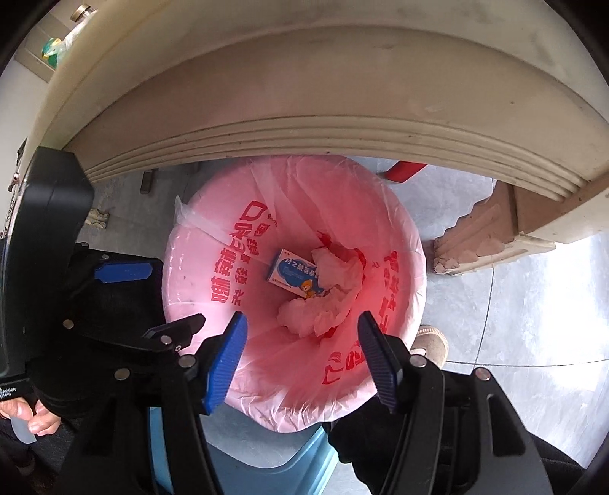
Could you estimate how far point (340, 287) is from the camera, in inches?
16.2
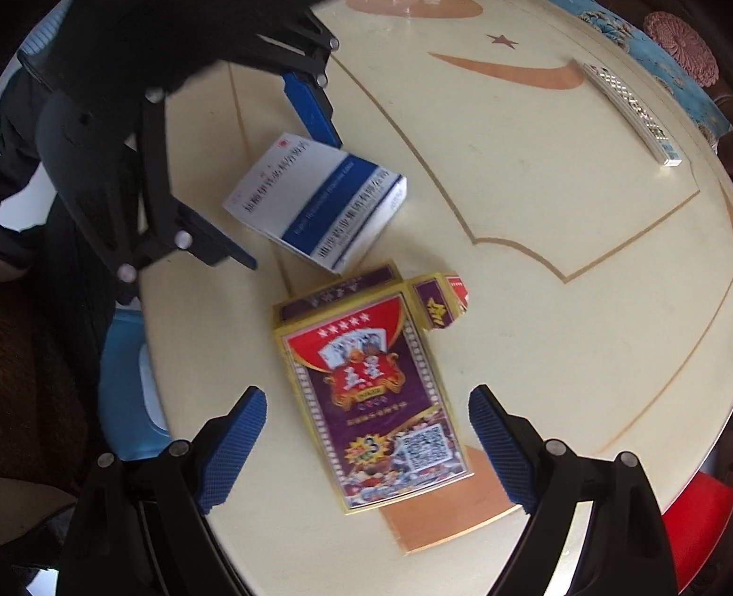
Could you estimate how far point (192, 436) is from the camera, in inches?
5.6
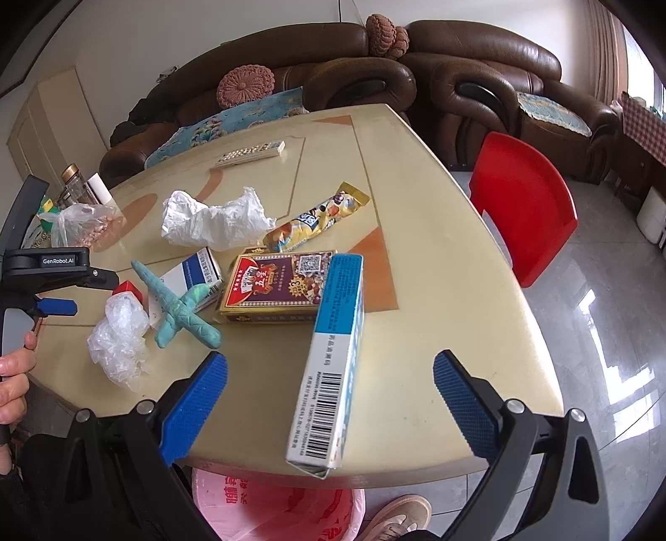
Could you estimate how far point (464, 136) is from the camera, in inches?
40.6
